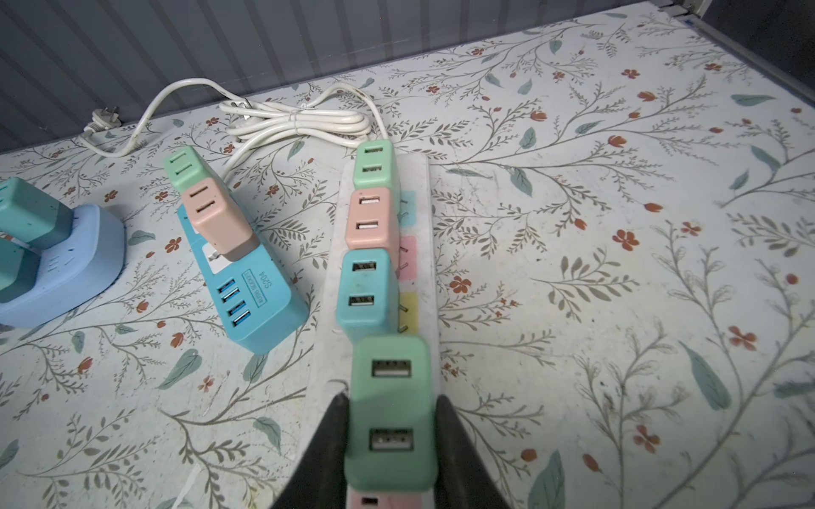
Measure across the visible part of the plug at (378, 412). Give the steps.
Actual span ≈ 2.4 cm
Opposite edges: (349, 412), (433, 412)
Apparent span = 433 - 349 = 84 px
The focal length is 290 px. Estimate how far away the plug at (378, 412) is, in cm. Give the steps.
Depth = focal length × actual span / apparent span = 290 × 2.4 / 84 = 8.3 cm
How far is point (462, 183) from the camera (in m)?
0.27
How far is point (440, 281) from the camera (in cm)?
22.0
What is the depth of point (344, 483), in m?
0.08
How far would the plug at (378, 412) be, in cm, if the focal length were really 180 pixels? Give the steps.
Depth = focal length × actual span / apparent span = 180 × 2.4 / 84 = 5.1 cm
